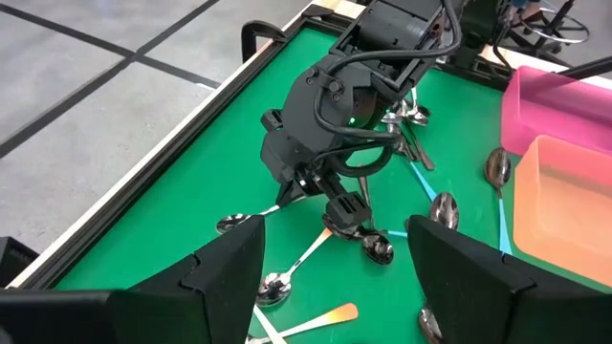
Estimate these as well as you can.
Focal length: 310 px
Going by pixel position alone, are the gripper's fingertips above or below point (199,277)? Above
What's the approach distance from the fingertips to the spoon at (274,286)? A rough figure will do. Roughly 19 cm
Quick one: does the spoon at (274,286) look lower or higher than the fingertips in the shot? Lower
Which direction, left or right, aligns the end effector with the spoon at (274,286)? Left
